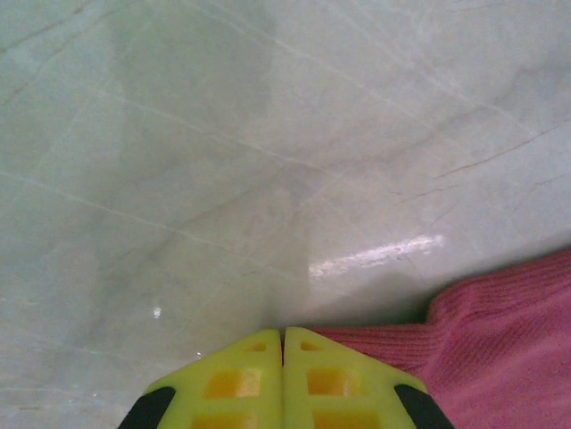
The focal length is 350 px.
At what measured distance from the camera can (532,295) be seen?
10.4 cm

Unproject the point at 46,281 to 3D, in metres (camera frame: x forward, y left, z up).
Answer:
(0.077, 0.052, -0.014)

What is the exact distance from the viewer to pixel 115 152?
70mm

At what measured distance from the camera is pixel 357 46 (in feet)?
0.235

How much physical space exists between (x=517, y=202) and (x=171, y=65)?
3.78 inches

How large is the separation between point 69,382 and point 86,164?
5.8 centimetres

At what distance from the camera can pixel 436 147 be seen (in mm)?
85

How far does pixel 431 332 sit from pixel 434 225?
3.1 centimetres

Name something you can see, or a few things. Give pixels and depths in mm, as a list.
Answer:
- table (268,134): 75 mm

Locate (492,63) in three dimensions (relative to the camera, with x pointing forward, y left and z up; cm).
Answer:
(8.0, -4.9, 3.5)

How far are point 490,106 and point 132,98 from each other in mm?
81

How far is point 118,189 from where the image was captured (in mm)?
72

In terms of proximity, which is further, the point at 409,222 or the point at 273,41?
the point at 409,222

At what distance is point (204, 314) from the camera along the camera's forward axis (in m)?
0.089

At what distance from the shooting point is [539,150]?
0.092 metres

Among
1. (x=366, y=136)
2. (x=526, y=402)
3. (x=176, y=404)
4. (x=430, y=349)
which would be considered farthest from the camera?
(x=526, y=402)

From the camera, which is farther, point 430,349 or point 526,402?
point 526,402

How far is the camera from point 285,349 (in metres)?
0.077
